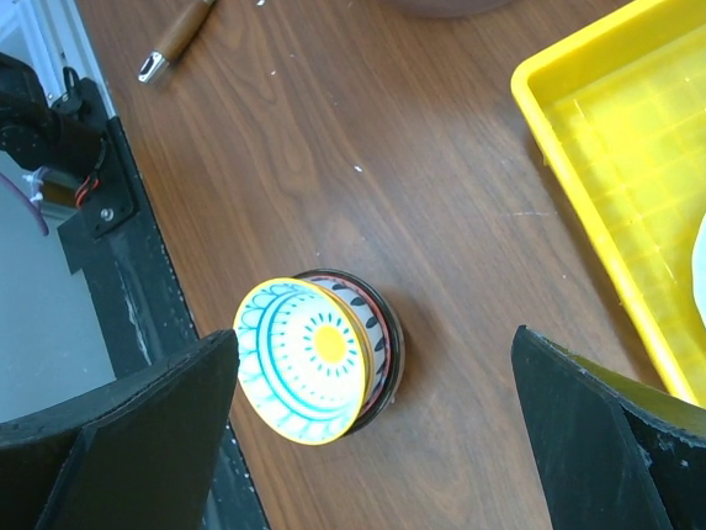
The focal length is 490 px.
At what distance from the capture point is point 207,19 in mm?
563

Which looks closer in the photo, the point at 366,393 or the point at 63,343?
the point at 366,393

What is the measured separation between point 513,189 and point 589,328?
0.129 meters

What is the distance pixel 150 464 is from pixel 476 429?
0.337m

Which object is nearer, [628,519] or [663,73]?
[628,519]

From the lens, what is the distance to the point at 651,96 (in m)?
0.368

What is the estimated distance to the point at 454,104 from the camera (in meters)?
0.434

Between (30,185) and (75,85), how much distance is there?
0.136 metres

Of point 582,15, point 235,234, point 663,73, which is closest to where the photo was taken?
point 663,73

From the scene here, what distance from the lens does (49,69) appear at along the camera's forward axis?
2.131 feet

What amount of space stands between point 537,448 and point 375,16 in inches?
18.13

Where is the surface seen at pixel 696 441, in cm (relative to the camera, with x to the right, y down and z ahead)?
(4.5, 2.3, 6.0)

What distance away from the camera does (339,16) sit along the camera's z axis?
1.623 feet

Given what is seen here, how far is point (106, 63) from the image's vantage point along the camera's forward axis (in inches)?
24.31

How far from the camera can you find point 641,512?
0.239 feet

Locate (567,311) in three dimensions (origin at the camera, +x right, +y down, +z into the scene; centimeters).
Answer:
(16.9, 3.6, 37.2)

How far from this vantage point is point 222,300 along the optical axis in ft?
1.636

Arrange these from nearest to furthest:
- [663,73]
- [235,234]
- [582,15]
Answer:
[663,73] < [582,15] < [235,234]

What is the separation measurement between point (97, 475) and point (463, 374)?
0.350 meters

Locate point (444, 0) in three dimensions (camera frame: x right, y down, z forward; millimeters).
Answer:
(85, -246, 452)

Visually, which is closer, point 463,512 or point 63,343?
point 463,512

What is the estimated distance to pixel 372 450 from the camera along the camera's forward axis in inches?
16.35

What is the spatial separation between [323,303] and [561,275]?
190mm
